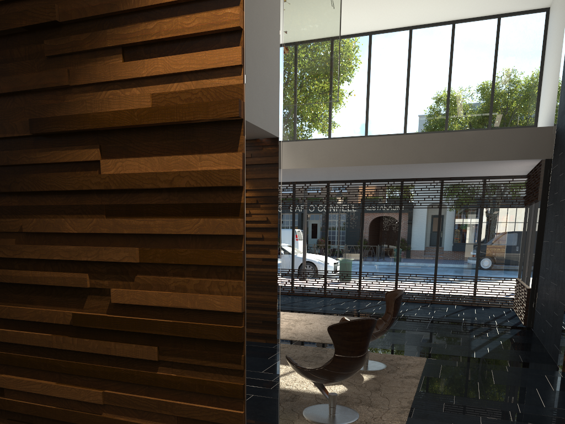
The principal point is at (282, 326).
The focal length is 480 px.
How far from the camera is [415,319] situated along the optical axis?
8.89 meters

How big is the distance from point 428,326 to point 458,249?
3.25 m

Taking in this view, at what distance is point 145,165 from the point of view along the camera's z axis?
150 centimetres

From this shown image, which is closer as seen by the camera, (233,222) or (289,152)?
(233,222)

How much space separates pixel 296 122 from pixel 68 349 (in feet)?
35.9

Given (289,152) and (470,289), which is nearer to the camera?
(289,152)

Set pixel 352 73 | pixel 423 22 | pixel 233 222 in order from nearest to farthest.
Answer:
pixel 233 222
pixel 423 22
pixel 352 73

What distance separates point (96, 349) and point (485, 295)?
1034cm

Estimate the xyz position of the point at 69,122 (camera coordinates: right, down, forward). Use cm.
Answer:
(-70, -66, 155)

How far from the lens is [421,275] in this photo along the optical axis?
434 inches

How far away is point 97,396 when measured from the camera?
172cm

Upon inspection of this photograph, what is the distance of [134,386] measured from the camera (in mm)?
1683

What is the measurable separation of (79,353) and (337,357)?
2317 millimetres

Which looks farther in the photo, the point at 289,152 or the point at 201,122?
the point at 289,152

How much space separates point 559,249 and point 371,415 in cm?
407

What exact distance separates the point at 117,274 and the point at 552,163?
26.2 ft

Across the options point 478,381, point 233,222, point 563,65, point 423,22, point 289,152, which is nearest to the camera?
point 233,222

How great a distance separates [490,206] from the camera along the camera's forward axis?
1026cm

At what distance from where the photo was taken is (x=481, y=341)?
7.14 meters

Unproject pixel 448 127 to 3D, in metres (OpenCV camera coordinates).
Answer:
(3.59, -4.30, 10.28)

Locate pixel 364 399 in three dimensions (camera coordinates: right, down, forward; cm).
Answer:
(79, 70, 454)

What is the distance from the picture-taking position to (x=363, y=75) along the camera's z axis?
1071cm

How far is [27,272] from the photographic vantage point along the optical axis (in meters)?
1.74
